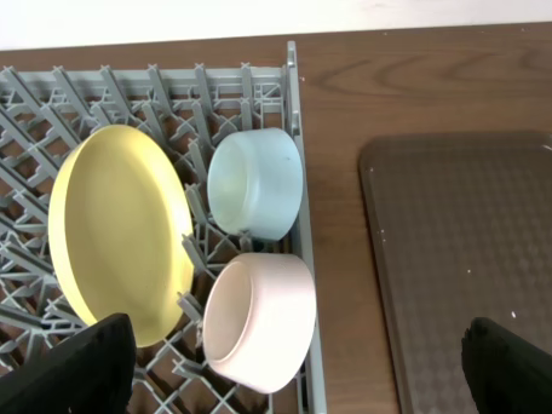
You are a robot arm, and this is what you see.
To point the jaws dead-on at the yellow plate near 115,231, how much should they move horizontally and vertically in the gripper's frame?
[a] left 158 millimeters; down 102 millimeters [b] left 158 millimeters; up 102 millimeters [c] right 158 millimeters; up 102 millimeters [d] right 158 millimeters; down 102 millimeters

a

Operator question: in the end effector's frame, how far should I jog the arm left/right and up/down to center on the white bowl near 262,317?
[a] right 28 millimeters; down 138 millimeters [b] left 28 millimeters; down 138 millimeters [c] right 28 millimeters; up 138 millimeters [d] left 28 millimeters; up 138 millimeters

b

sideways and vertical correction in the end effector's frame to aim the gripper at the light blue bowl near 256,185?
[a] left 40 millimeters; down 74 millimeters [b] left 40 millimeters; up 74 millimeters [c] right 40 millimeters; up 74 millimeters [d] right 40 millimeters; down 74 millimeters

a

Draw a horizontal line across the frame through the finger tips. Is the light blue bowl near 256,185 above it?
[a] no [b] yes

b

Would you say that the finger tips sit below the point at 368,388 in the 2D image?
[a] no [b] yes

a

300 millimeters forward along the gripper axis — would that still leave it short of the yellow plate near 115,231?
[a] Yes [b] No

b

